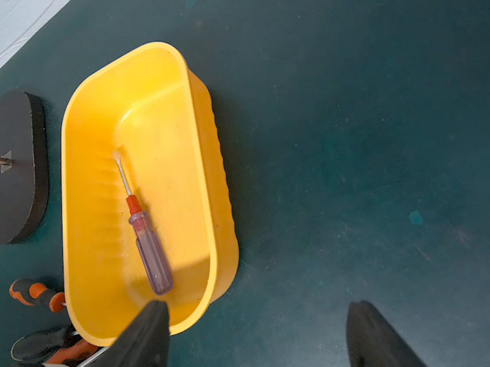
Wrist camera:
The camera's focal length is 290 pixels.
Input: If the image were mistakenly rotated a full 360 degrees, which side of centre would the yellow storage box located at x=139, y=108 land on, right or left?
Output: Left.
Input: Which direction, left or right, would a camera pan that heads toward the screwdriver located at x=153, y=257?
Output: Left.
